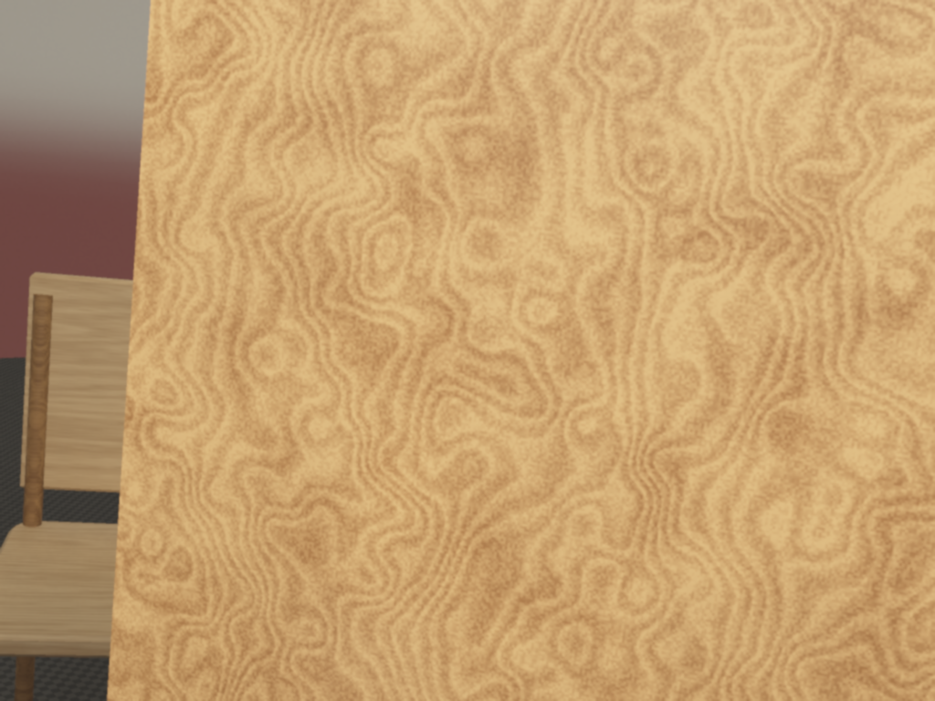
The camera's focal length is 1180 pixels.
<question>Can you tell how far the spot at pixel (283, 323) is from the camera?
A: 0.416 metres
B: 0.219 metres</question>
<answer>B</answer>
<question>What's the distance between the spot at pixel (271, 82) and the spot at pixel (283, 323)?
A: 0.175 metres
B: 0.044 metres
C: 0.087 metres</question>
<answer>B</answer>
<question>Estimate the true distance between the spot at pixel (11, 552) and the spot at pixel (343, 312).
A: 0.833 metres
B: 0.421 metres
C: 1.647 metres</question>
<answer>C</answer>
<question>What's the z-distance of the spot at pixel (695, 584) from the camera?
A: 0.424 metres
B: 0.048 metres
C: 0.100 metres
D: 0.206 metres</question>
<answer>D</answer>
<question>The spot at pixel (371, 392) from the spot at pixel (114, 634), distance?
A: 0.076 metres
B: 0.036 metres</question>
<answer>A</answer>
